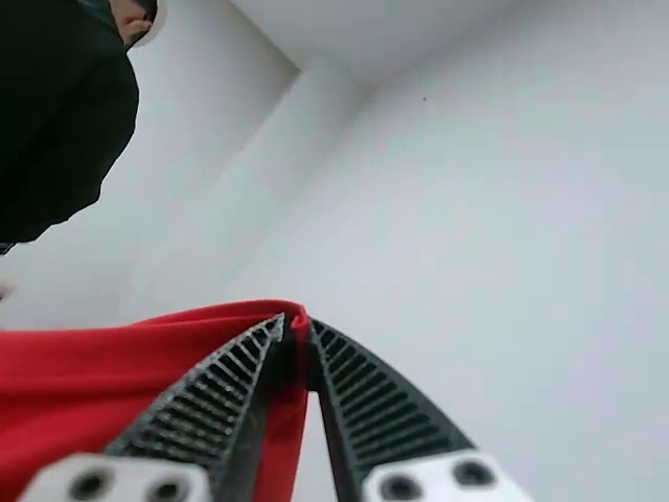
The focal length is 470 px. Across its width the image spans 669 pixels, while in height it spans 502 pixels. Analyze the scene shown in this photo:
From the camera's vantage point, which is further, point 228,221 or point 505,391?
point 228,221

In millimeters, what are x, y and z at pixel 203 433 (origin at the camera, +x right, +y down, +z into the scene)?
(-22, 34, 85)

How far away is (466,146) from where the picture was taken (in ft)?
2.638

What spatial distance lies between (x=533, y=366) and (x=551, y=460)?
0.089 m

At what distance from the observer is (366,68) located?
1.414 m

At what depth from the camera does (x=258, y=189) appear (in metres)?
1.360

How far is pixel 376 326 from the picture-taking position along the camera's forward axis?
68.1cm

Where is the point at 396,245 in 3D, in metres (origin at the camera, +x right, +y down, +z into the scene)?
(0.112, 0.002, 0.779)

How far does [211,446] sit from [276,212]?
51.05 inches

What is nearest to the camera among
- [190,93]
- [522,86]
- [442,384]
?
[442,384]

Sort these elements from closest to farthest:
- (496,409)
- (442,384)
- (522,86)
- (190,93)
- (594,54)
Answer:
(496,409) < (442,384) < (594,54) < (522,86) < (190,93)

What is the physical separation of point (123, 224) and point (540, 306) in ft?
4.341

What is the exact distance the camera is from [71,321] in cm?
144.3

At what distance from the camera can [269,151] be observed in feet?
4.509

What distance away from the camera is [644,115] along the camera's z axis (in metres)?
0.532

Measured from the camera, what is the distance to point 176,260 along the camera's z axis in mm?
1316

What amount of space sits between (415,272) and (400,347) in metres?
0.126

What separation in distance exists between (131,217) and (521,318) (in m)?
1.301

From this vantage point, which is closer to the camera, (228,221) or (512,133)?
(512,133)

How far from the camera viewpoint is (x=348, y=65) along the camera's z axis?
1.444 m

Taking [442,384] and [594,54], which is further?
[594,54]

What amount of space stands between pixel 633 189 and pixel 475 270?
0.191 m

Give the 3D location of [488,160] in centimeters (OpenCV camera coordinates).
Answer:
(24.4, -12.8, 72.5)
